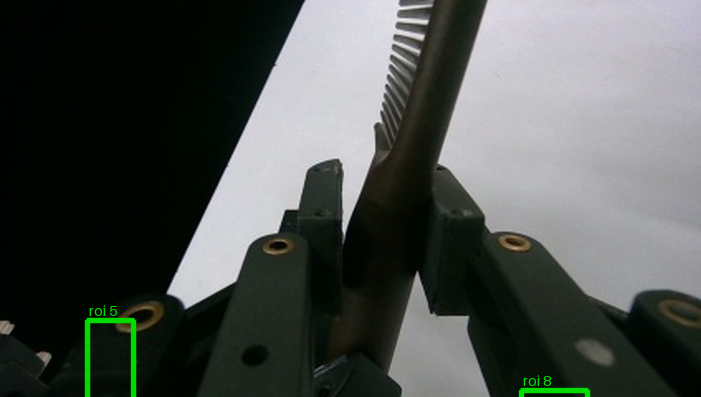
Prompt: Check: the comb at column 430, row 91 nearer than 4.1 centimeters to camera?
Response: No.

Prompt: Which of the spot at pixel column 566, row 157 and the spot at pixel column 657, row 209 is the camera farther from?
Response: The spot at pixel column 566, row 157.

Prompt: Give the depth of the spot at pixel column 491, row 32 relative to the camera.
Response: 24 centimeters.

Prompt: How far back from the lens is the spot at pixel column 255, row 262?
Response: 7 centimeters.

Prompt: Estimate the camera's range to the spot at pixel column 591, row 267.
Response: 16 centimeters.

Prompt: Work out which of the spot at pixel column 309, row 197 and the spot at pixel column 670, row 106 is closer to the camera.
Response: The spot at pixel column 309, row 197.

